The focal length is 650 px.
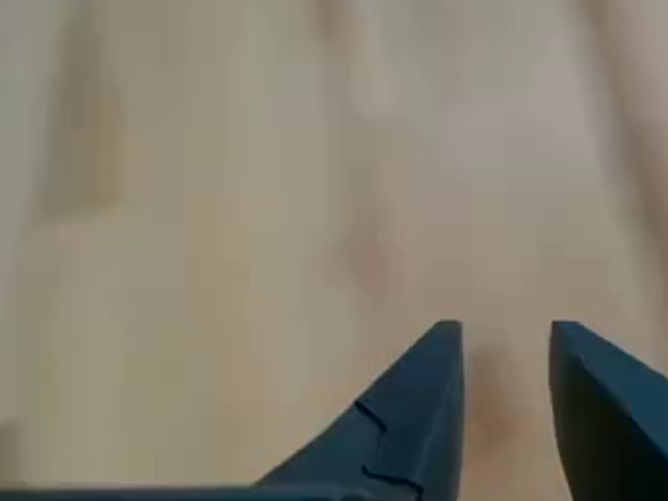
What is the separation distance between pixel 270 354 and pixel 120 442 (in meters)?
0.056

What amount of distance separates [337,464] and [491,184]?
0.595 ft

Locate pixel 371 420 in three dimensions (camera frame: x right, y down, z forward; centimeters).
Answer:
(0.4, 1.8, 7.1)

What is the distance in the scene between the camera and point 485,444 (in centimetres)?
20.7

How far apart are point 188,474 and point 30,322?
0.080 m

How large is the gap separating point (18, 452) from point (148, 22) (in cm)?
16.6

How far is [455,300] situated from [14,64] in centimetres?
20.1

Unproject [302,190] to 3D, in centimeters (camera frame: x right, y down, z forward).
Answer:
(-1.1, -2.2, 24.3)

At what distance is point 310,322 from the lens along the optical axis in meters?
0.230

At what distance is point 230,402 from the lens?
22.8 cm

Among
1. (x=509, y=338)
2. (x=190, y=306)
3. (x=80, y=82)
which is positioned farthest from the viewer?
(x=80, y=82)

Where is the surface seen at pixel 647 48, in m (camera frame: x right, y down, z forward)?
(0.120, -0.078, 0.230)

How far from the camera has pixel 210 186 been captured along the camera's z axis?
9.87 inches

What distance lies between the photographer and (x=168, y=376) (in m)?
0.235

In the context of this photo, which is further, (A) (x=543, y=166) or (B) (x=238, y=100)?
(B) (x=238, y=100)

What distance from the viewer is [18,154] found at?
0.886 ft

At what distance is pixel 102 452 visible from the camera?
0.233 m

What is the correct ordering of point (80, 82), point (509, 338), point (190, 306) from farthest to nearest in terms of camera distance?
point (80, 82)
point (190, 306)
point (509, 338)

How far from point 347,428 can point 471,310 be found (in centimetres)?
15.6

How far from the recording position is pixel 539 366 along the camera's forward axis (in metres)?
0.210

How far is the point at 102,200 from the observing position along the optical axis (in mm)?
258
